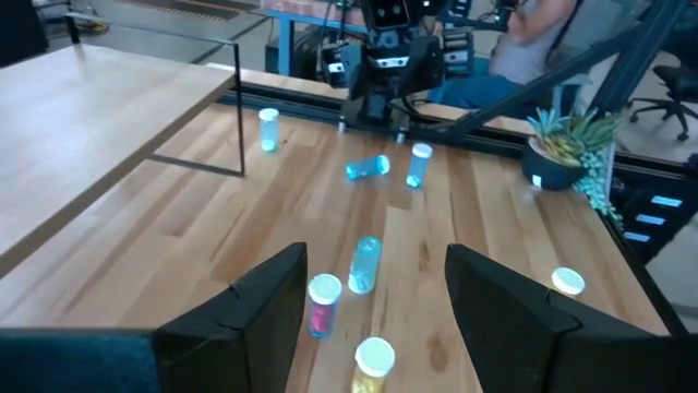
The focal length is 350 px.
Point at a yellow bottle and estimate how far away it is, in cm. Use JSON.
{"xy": [374, 356], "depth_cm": 25.0}
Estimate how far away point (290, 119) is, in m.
0.641
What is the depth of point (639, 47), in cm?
48.6
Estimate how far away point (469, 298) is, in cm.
9.0
